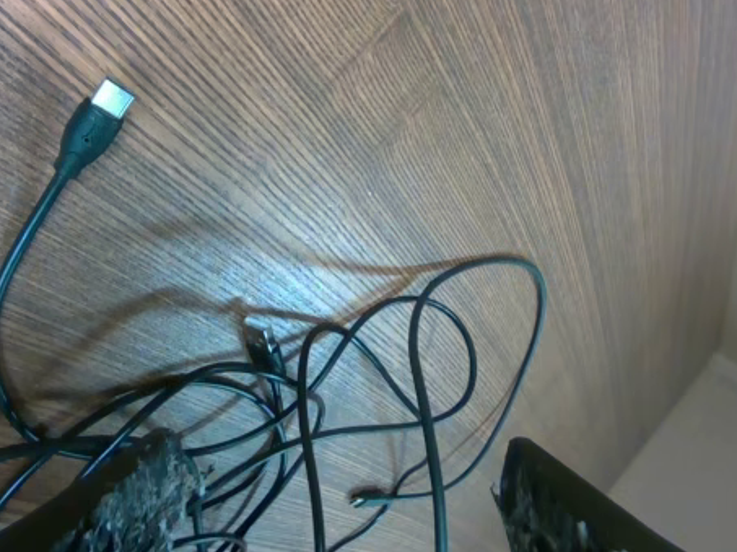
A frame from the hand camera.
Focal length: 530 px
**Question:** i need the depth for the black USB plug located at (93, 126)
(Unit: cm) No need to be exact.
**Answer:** Estimated at 14 cm.

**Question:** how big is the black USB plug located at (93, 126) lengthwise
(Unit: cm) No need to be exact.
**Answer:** Roughly 3 cm at its longest.

